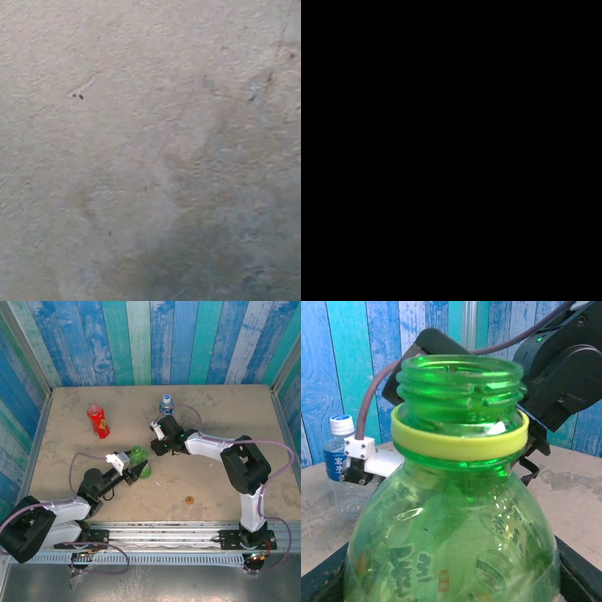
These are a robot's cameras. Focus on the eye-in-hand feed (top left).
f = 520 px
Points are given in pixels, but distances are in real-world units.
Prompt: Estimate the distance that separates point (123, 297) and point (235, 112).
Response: 55 mm

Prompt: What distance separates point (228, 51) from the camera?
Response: 141 mm

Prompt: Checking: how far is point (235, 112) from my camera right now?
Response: 136 mm

